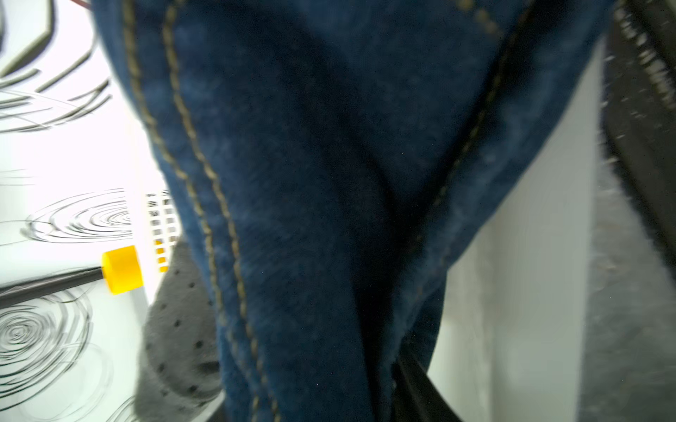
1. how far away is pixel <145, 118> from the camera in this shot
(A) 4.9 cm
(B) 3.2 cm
A
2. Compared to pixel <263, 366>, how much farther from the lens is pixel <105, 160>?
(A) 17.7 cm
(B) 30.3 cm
B
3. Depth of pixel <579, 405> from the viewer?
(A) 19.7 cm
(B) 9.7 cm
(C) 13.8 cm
C
